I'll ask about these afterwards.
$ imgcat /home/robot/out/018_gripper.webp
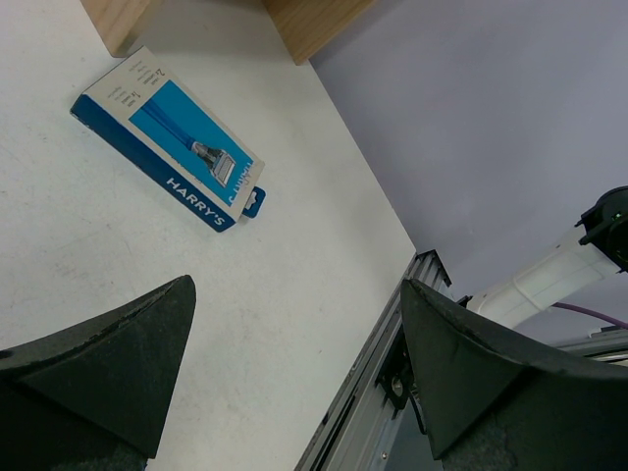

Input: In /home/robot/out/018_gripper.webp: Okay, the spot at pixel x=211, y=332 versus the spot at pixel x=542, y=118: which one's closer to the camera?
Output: the spot at pixel x=211, y=332
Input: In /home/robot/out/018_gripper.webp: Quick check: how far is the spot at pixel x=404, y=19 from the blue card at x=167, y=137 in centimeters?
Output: approx. 57.1 cm
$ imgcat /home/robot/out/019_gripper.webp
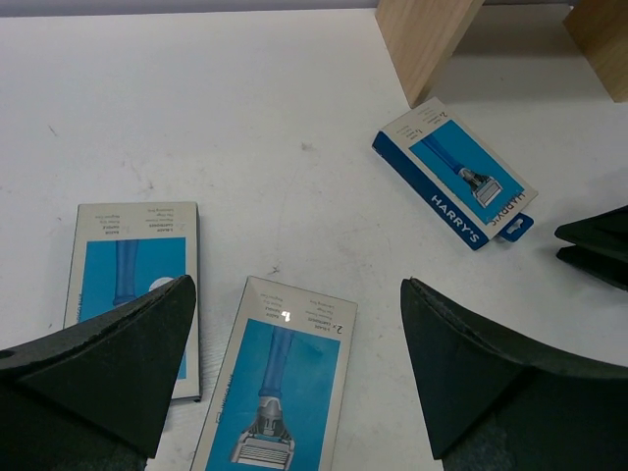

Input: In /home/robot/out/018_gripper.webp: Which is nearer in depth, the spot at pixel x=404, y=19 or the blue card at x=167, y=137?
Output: the blue card at x=167, y=137
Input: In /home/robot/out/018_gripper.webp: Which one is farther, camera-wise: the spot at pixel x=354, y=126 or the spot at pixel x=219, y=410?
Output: the spot at pixel x=354, y=126
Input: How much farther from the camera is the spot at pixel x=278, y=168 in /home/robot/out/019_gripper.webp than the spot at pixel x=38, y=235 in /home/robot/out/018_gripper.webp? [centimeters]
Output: 16.2 cm
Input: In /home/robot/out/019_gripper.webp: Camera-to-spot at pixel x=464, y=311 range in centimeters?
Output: approx. 10.4 cm
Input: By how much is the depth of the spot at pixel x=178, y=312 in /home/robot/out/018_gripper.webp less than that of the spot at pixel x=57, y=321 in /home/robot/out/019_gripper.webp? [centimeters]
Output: 22.6 cm
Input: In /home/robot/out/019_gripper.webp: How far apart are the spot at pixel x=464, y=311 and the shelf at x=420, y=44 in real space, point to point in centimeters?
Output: approx. 50.6 cm
